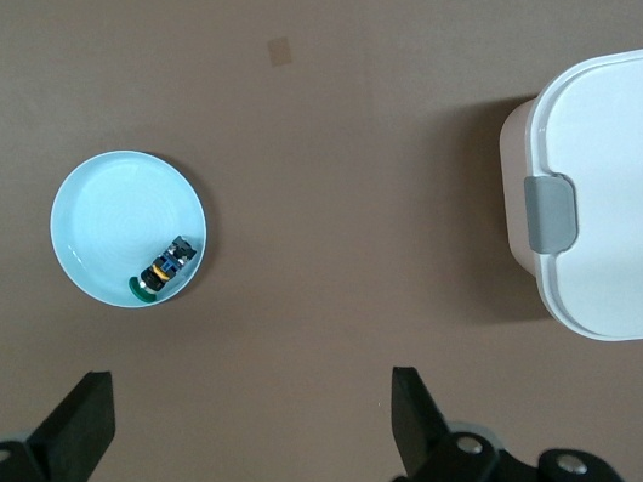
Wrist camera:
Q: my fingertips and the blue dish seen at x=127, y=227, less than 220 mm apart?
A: no
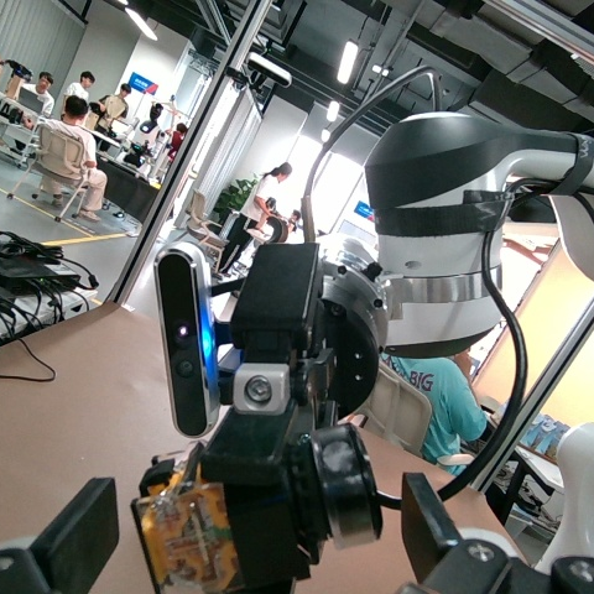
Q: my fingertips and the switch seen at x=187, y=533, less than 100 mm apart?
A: yes
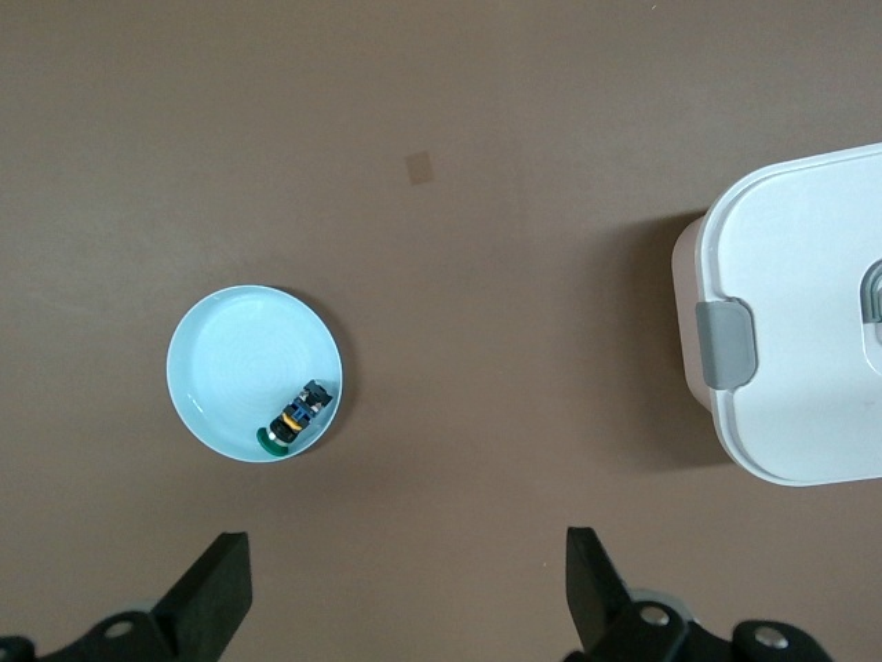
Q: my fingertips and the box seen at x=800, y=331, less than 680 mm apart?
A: yes
